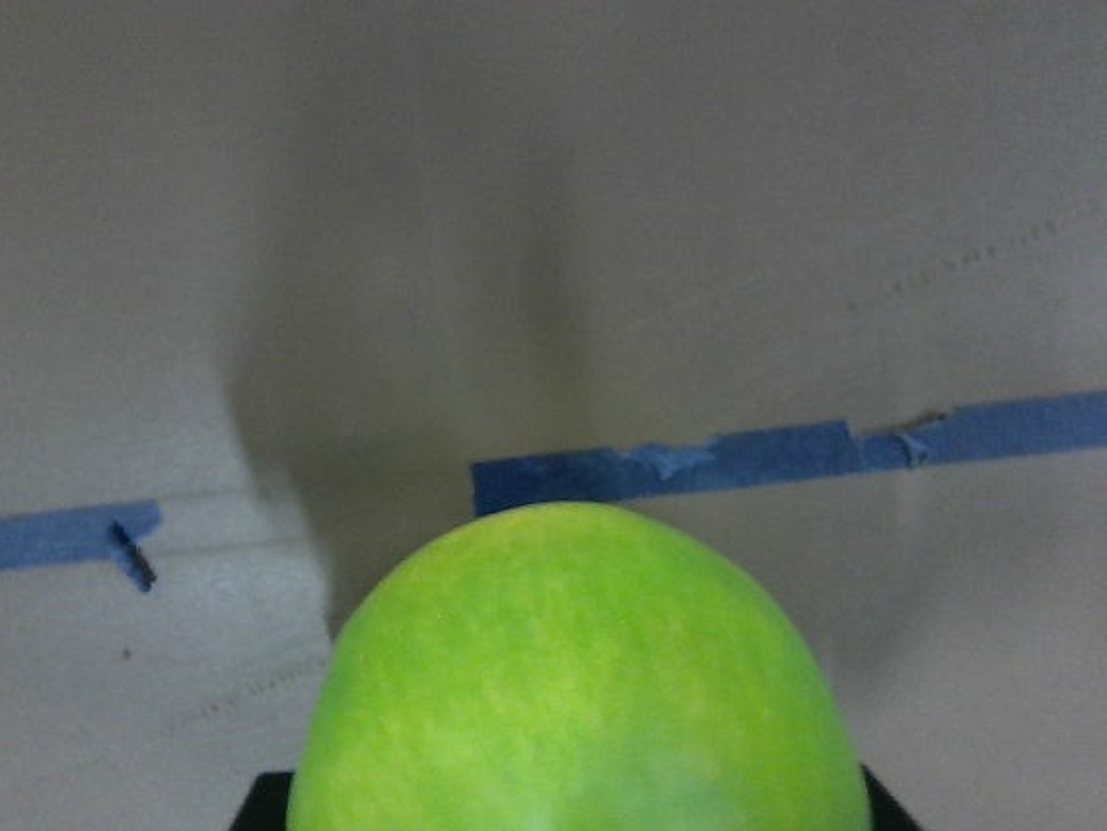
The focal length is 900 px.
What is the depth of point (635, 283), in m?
0.130
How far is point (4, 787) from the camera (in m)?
0.173
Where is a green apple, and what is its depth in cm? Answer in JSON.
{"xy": [576, 730], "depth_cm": 11.3}
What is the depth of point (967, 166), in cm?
12.3
